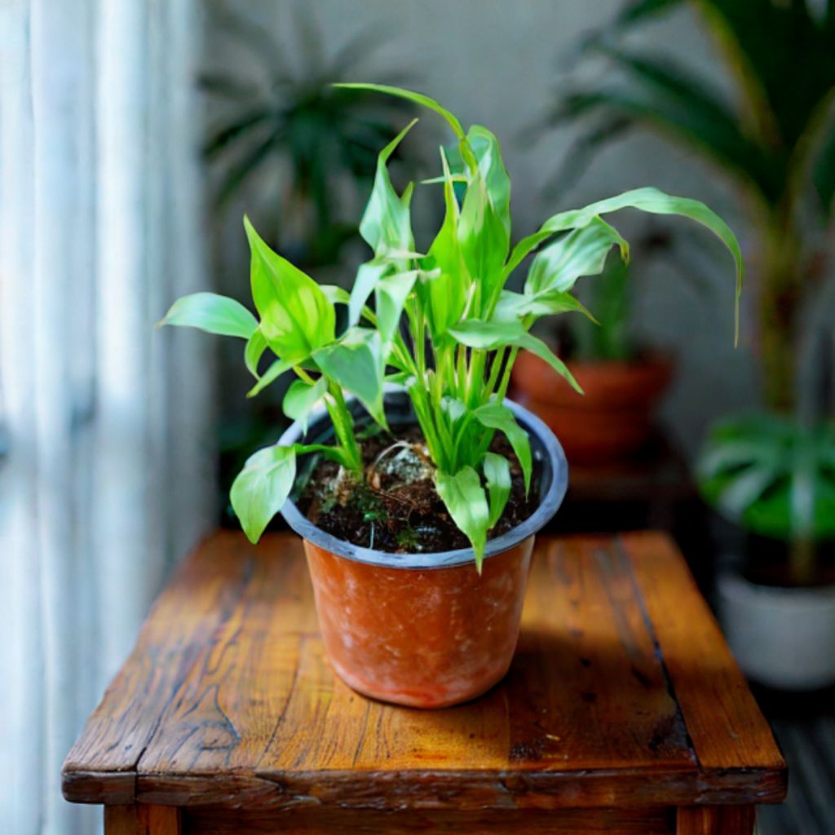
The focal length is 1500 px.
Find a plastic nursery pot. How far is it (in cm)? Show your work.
Position in the image: (426, 593)
Edge pixels: (343, 681), (561, 450)
Apparent size = sqrt((561 - 343)^2 + (681 - 450)^2) = 318 px
Physical size ≈ 17.5 cm
Distance from the camera = focal length * physical size / apparent size = 1500 * 17.5 / 318 = 82.5 cm
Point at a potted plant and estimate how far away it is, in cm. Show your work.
Position in the image: (426, 439)
Edge pixels: (376, 694), (459, 122)
Apparent size = sqrt((459 - 376)^2 + (694 - 122)^2) = 578 px
Physical size ≈ 31.5 cm
Distance from the camera = focal length * physical size / apparent size = 1500 * 31.5 / 578 = 81.7 cm
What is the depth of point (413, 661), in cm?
82.7
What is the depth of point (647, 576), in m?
1.011
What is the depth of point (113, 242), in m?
1.050
